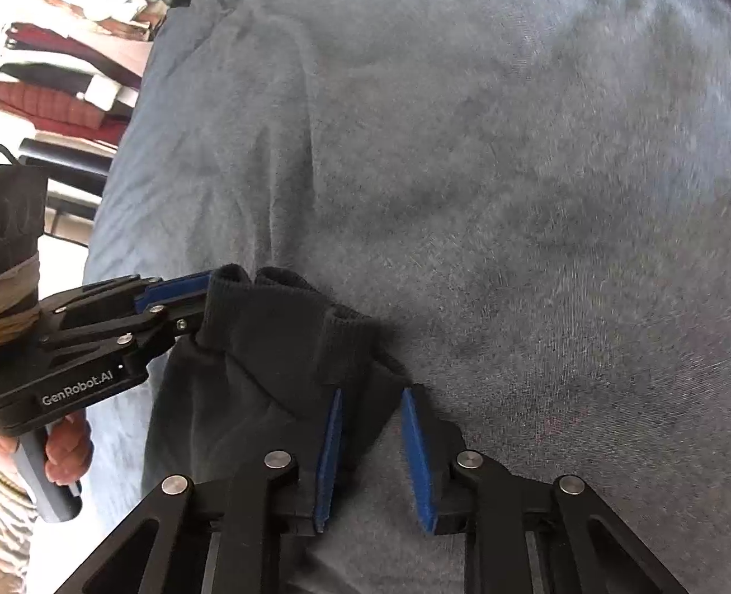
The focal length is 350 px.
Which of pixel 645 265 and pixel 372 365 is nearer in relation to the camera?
pixel 645 265

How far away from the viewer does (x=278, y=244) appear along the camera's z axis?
16.8 centimetres

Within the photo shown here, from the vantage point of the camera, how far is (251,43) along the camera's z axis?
261 mm

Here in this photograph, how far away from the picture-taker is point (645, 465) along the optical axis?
0.193 ft

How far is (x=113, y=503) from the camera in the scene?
42.8 cm

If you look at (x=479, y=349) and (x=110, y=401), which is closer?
(x=479, y=349)

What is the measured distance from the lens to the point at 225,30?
0.36 meters

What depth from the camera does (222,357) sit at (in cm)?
14.8

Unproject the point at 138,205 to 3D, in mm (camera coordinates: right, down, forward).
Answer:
(-353, -143, 441)

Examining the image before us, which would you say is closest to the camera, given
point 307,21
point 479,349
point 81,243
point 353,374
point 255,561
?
point 255,561

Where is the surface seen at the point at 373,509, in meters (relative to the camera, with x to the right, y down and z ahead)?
(0.003, 0.081, 0.114)

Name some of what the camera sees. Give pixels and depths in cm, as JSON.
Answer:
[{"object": "dark pants", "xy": [254, 391], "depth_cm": 13.9}, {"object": "grey blanket", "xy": [533, 140], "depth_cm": 9.3}]

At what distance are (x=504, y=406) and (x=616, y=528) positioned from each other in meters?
0.05

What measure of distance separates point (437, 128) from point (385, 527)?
151 millimetres

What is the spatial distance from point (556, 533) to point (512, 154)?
4.22 inches

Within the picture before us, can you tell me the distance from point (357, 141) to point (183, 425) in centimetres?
16.6

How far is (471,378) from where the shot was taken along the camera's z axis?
0.10 metres

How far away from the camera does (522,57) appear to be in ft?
0.32
